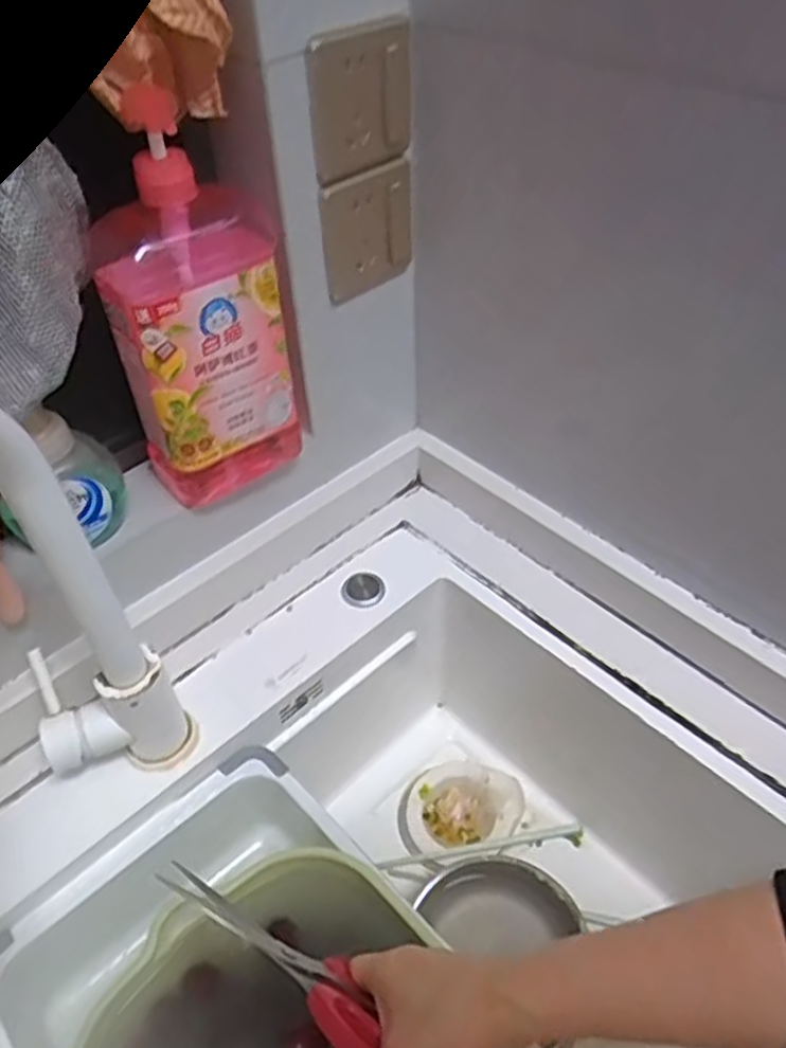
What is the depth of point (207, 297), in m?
0.502
